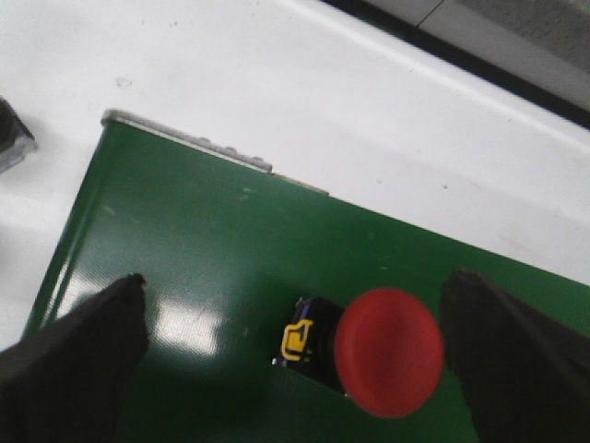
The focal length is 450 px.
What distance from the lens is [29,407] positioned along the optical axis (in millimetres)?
65

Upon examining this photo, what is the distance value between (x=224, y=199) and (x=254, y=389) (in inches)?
3.37

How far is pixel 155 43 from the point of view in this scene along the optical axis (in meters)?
0.29

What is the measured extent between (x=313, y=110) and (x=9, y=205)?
7.55 inches

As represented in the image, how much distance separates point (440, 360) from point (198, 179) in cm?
12.7

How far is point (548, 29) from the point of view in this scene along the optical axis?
302 mm

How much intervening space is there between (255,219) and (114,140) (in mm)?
72

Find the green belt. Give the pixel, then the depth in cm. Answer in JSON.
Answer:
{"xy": [230, 268], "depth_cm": 20.7}

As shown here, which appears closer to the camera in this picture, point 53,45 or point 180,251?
point 180,251

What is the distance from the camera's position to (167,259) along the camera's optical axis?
0.652 feet

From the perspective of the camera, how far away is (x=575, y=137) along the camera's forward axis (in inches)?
15.55

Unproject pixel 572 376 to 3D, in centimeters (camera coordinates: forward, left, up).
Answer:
(6.8, -4.1, -2.6)

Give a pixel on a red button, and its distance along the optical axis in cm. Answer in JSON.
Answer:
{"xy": [373, 348], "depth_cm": 13.9}

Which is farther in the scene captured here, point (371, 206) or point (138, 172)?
point (371, 206)

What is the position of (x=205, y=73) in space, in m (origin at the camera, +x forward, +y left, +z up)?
(0.294, 0.059, 0.083)

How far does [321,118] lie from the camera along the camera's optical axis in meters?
0.32

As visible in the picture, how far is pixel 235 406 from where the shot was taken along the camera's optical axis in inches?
7.69

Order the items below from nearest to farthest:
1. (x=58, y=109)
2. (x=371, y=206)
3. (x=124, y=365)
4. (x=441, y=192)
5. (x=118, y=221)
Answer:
(x=124, y=365), (x=118, y=221), (x=58, y=109), (x=371, y=206), (x=441, y=192)

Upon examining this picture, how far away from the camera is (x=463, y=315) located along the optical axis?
0.327 feet
